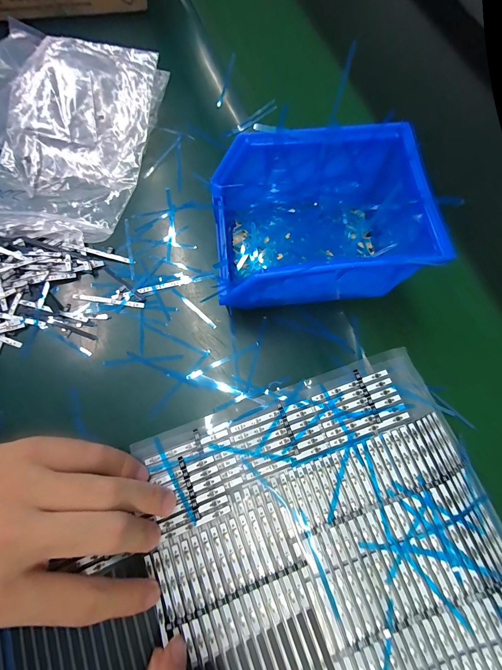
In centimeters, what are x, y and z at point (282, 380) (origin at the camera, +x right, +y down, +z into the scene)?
(2.4, 3.5, 21.7)

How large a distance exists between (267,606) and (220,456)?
90 mm

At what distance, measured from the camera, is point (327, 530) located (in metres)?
0.187

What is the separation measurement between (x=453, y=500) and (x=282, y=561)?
0.119 m

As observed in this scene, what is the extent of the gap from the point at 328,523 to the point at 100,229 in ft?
0.926

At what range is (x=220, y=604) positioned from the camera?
0.172 meters

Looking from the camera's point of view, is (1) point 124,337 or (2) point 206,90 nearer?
(1) point 124,337

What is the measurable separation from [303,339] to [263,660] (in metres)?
0.199

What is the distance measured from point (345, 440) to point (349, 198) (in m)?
0.194

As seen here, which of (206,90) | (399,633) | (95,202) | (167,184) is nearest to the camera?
(399,633)

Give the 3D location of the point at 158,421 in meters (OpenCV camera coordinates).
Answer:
(-0.067, 0.063, 0.208)

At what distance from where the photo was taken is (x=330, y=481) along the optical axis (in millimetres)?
195

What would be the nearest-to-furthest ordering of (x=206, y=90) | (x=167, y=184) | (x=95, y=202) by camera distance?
(x=95, y=202), (x=167, y=184), (x=206, y=90)

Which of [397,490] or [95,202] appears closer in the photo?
[397,490]

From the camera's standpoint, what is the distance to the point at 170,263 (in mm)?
245

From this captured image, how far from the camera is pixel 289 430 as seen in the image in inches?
8.04

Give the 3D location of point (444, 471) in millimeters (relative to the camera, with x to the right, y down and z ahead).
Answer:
(132, 93, 194)

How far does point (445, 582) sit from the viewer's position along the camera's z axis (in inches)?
6.91

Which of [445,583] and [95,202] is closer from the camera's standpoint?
[445,583]

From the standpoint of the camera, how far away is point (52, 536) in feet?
0.441

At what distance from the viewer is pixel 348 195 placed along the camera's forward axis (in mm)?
237

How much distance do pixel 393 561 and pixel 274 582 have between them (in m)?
0.077

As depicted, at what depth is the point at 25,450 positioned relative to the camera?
0.521 feet
